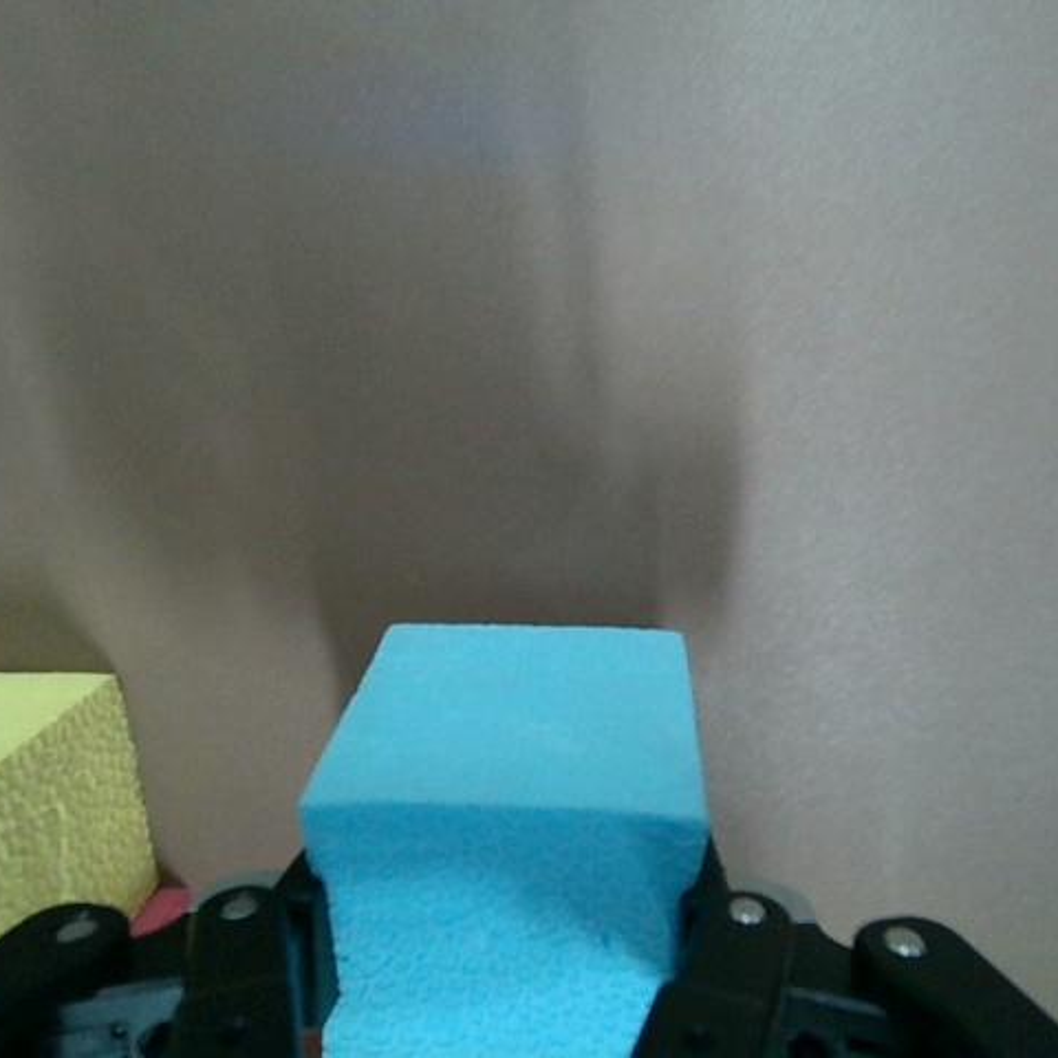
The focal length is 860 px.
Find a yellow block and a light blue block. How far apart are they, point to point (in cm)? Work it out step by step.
Yellow block: pixel (3, 799), depth ≈ 15.9 cm
Light blue block: pixel (503, 810), depth ≈ 11.7 cm
Gap in the image plane ≈ 9.9 cm
Depth gap = 15.9 - 11.7 = 4.2 cm
Straight-line distance = √(gap in the image plane² + depth gap²) = √(9.9² + 4.2²) = 10.8 cm
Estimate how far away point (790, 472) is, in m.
0.18
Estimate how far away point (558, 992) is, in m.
0.12
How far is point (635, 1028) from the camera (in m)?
0.13
